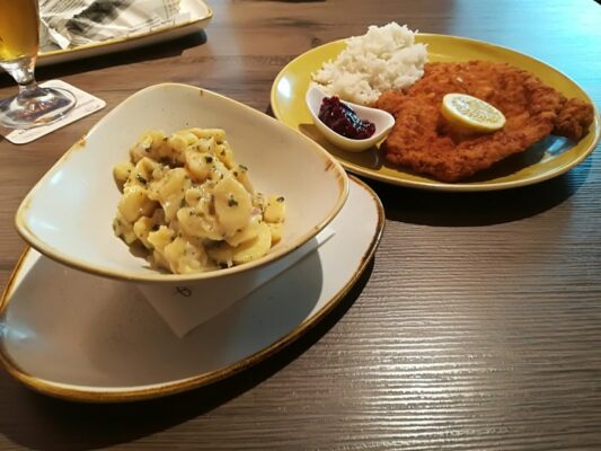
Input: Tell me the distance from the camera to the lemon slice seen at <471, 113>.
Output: The lemon slice seen at <471, 113> lies at roughly 69.9 centimetres from the camera.
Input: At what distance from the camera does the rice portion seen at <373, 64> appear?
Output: From where the picture was taken, the rice portion seen at <373, 64> is about 78.7 centimetres away.
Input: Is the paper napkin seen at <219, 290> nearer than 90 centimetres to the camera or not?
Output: yes
